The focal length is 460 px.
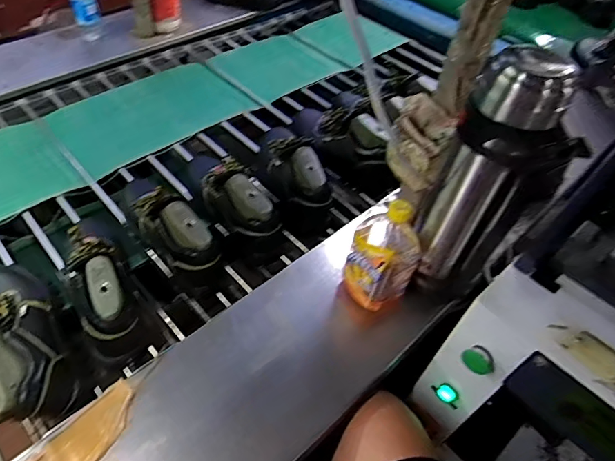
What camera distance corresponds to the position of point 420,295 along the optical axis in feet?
2.639

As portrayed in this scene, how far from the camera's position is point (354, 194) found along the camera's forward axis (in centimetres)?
103.0

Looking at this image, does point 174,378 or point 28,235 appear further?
point 28,235

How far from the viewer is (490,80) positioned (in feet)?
1.745

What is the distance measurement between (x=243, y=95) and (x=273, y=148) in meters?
0.368

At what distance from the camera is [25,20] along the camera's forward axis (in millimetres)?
2192

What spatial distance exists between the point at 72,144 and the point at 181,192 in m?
0.286

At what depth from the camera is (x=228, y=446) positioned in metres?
0.602

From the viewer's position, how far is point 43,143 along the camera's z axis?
0.977m

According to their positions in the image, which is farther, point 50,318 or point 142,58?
point 142,58

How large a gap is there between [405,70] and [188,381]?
121.0cm

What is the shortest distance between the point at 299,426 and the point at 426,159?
0.450 m

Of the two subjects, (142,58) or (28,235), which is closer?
(28,235)

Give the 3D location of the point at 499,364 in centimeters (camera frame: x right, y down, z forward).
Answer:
(26.8, 18.8, 66.7)

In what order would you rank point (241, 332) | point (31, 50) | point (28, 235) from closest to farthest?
point (241, 332) → point (28, 235) → point (31, 50)

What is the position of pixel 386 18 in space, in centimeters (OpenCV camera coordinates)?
(32.1, -87.5, 191.6)

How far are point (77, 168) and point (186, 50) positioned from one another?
55.9 centimetres

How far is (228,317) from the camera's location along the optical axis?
704 millimetres

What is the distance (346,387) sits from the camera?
72.0 centimetres

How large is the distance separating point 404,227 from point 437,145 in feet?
0.480

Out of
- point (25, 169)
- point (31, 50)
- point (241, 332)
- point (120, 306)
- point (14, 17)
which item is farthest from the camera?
point (14, 17)

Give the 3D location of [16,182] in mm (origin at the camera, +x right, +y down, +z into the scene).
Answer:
(-601, -99, 897)

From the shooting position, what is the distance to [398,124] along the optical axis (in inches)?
30.37
